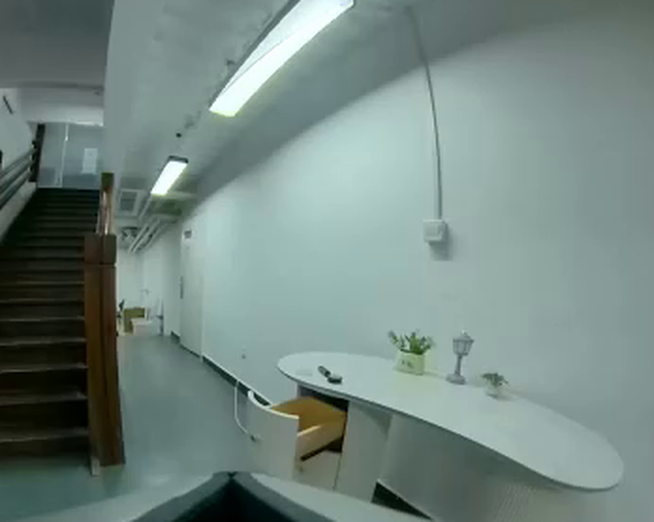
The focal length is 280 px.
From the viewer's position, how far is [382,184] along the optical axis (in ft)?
5.200

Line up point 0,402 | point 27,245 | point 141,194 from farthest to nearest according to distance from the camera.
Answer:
point 141,194 > point 27,245 > point 0,402

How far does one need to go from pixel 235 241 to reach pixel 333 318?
1.573 meters

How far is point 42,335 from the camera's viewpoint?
1.492 m

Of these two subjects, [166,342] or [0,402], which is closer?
[0,402]

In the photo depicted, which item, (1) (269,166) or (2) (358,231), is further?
(1) (269,166)

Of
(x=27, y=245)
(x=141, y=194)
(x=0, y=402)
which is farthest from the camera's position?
(x=141, y=194)

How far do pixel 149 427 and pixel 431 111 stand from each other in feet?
8.451

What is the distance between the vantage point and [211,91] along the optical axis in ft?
7.123

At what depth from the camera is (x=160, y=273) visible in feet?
15.506

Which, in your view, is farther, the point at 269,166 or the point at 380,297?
the point at 269,166

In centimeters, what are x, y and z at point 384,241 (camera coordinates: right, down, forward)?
(29.4, -10.3, 154.0)

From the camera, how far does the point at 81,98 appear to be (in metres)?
3.104

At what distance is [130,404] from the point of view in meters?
1.769

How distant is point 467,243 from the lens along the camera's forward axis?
122.6 centimetres

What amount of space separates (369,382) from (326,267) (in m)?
0.957

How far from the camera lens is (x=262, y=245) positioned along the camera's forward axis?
243.3 cm

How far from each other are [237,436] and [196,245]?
290.0cm

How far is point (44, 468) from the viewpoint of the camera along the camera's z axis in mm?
742

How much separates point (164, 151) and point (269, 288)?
7.286ft

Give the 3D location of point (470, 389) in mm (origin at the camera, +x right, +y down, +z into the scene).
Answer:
(566, 445, 1003)

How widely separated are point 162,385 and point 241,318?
3.585 ft

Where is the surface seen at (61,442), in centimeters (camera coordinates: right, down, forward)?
(-147.9, 98.3, 91.2)
